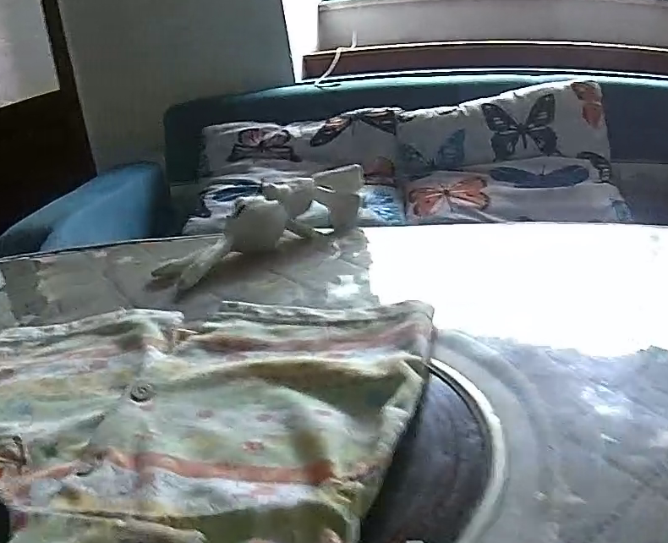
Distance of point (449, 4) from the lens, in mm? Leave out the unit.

2248

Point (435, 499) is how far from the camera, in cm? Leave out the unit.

25.8

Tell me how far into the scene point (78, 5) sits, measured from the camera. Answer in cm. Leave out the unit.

192.3

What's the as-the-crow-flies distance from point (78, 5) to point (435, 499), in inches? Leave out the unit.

85.1

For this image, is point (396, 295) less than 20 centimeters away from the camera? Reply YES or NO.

NO

